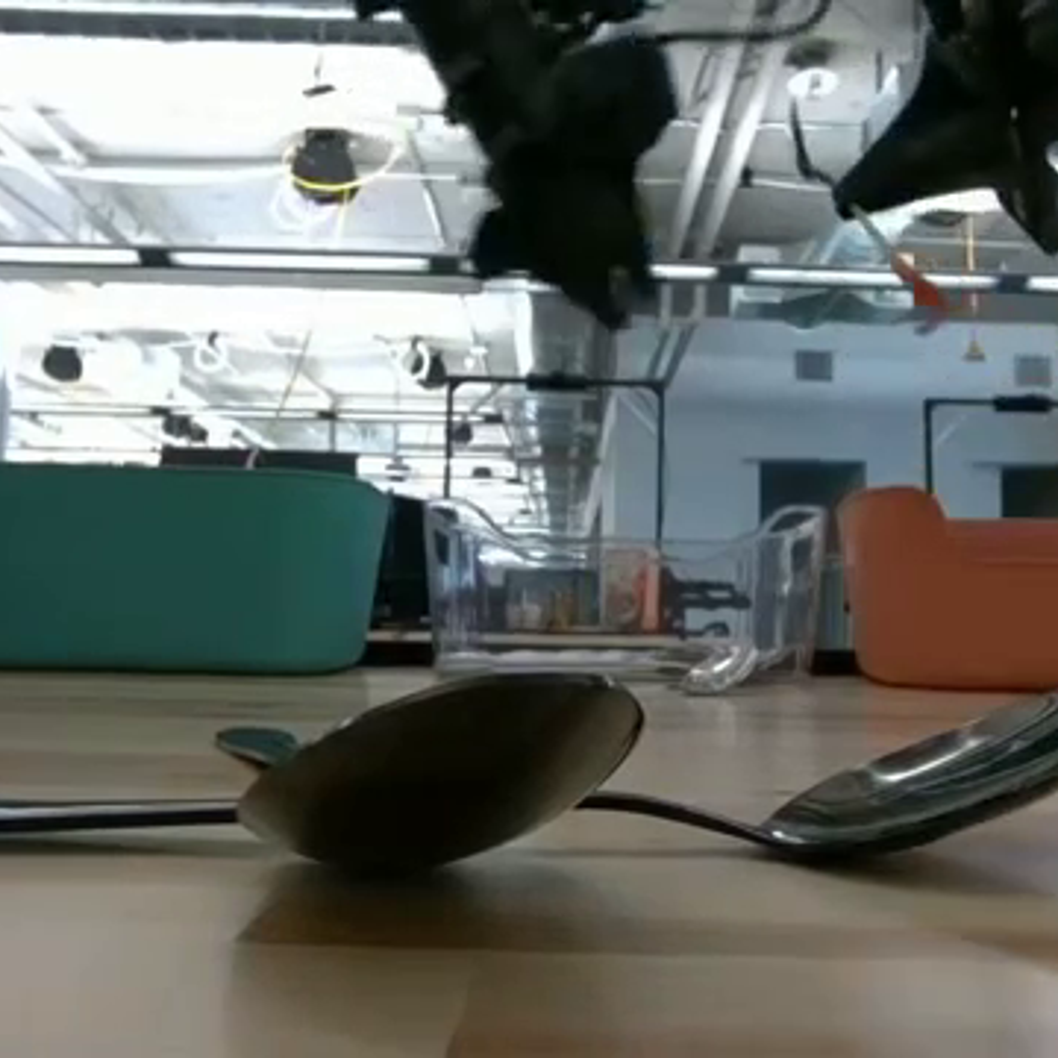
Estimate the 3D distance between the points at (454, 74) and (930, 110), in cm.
22.7
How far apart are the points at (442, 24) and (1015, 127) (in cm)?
27.7
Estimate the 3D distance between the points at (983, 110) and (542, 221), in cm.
22.2
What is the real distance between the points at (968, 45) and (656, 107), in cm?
15.8
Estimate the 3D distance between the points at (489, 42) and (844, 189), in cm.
18.5
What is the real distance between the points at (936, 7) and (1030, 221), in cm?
11.6
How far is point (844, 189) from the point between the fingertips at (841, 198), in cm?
0.7
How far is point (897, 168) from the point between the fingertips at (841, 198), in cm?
3.1
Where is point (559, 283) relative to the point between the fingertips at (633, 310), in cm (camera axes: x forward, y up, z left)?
1.4, 1.7, 3.8
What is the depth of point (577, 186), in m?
0.450
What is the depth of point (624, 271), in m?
0.466
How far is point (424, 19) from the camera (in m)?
0.475
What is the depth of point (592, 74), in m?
0.400
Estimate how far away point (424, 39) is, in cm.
48.1
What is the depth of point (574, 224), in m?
0.460
